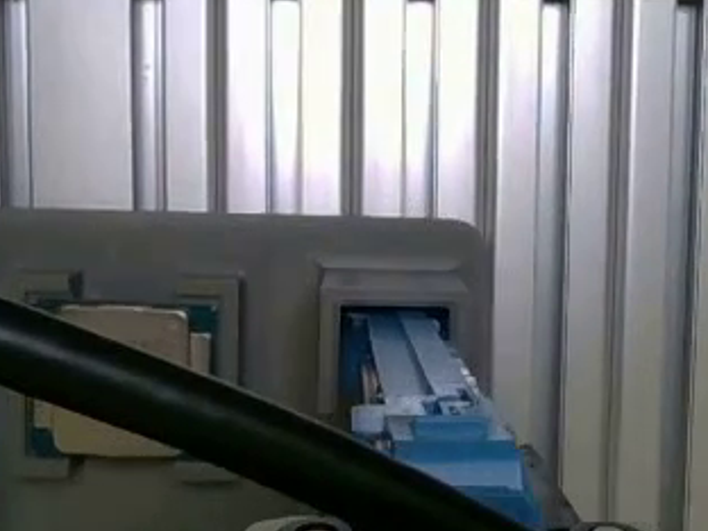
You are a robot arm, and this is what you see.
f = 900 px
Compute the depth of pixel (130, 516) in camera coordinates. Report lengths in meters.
0.267 m
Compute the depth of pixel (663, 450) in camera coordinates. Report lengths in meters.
0.276 m
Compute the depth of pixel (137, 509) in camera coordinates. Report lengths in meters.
0.267 m
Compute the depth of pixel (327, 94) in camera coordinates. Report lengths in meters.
0.263 m
